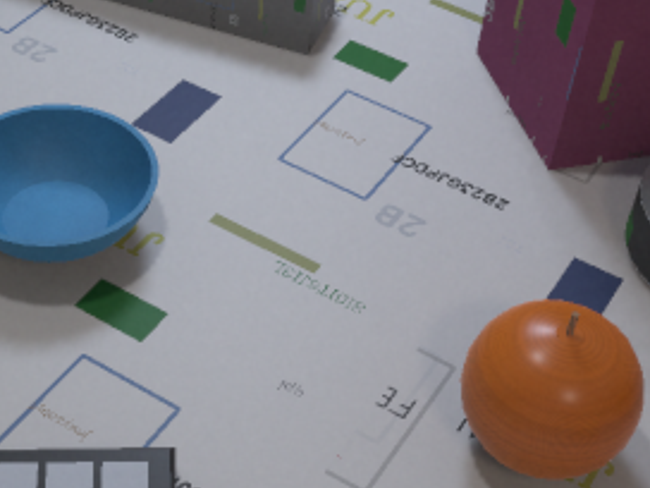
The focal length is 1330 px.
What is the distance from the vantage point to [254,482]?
47.9cm

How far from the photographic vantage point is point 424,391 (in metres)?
0.516

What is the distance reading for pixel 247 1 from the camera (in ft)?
2.137

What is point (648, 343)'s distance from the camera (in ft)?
1.789

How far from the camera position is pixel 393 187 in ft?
1.963

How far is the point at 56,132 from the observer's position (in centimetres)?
57.5
